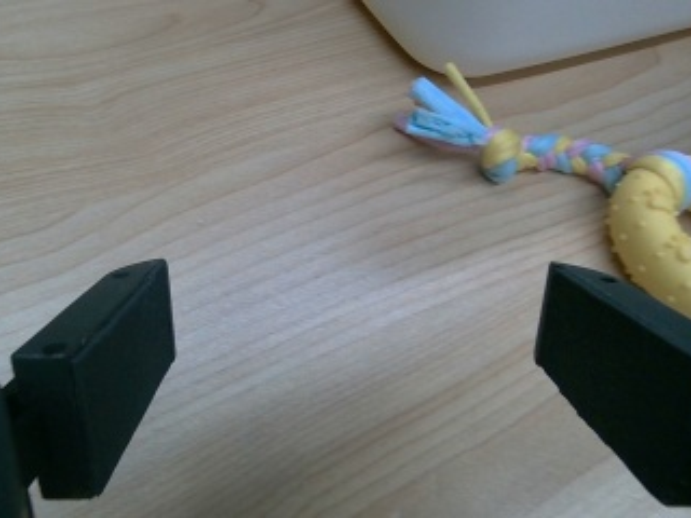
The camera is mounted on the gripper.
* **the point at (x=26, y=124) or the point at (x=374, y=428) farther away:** the point at (x=26, y=124)
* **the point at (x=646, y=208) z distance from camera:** 0.163 m
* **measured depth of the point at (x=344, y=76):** 0.206 m
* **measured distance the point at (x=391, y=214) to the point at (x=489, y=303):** 0.045 m
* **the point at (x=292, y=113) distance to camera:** 0.190 m
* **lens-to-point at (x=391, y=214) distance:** 0.171 m
